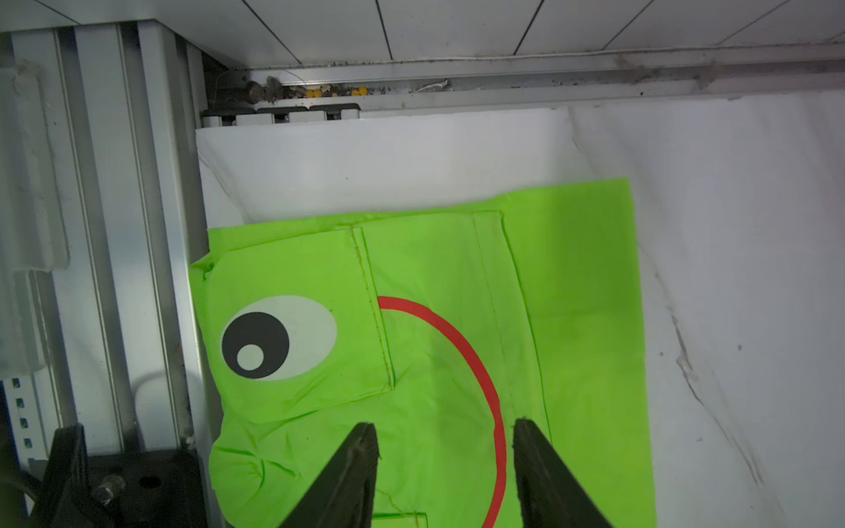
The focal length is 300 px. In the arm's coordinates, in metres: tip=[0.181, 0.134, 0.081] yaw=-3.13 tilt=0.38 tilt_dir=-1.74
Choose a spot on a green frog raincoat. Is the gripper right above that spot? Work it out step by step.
Green frog raincoat: pixel (434, 320)
Going straight down, the gripper lands at: (422, 350)
Gap right in the picture ~ 0.006 m
Gap up in the picture ~ 0.016 m
Picture right, in the arm's axes = (cos(yaw), sin(yaw)) = (cos(-3.13), sin(-3.13)) = (-1.000, -0.012)
Picture up, in the arm's axes = (-sin(yaw), cos(yaw)) = (0.012, -1.000)
Move = gap right * picture right + gap up * picture up = 0.006 * (-1.000, -0.012) + 0.016 * (0.012, -1.000) = (-0.006, -0.016) m
New position = tip + move = (0.181, 0.134) + (-0.006, -0.016) = (0.175, 0.118) m
Length of the move = sqrt((-0.006)**2 + (-0.016)**2) = 0.017 m
Lined up (within 0.02 m)? 0.017 < 0.02, so yes
